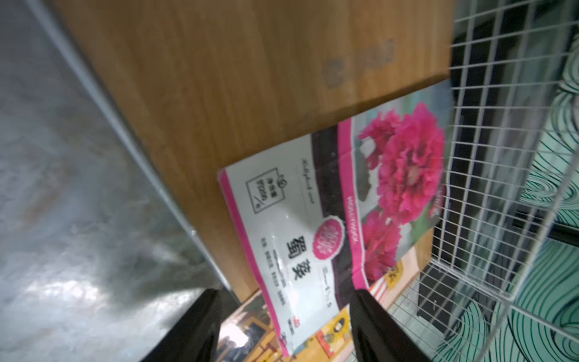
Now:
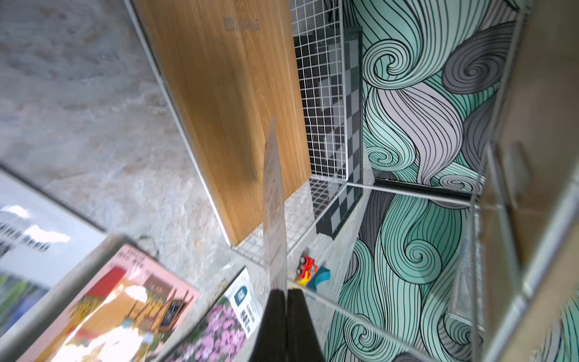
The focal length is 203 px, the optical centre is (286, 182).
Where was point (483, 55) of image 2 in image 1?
out of view
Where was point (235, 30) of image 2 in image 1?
[345, 79]
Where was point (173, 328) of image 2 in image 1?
out of view
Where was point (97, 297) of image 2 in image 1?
out of view
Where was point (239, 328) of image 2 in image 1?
out of view
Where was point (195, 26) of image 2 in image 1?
[262, 109]
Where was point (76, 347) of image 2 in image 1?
out of view
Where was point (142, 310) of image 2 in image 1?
out of view
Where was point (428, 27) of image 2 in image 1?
out of view
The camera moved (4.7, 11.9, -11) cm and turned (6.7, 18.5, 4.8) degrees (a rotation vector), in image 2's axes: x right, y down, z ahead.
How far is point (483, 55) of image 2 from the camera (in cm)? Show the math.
Match in image 1: out of view, so can't triangulate
Depth ≈ 35.1 cm
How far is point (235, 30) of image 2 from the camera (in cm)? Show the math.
Match in image 1: (345, 79)
Lens distortion: small, but non-square pixels can throw off triangulation
Depth ≈ 21.9 cm
